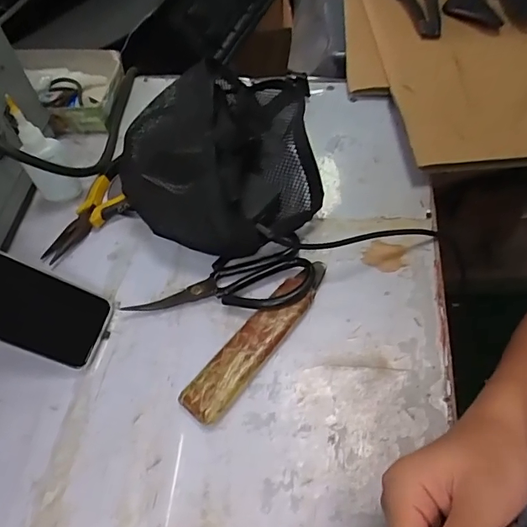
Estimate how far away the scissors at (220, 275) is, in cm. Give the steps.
Edges: (118, 308), (322, 278)
Physical span parallel to the image plane: about 20.1 cm
Span in the image = sqrt((322 - 118)^2 + (308 - 278)^2) = 206 px
Focal length: about 470 px
Depth = focal length * physical span / span in the image = 470 * 20.1 / 206 = 45.9 cm
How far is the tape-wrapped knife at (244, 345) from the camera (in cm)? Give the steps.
Edges: (325, 267), (189, 414)
Physical span parallel to the image plane: about 18.6 cm
Span in the image = sqrt((325 - 189)^2 + (414 - 267)^2) = 200 px
Depth = focal length * physical span / span in the image = 470 * 18.6 / 200 = 43.7 cm
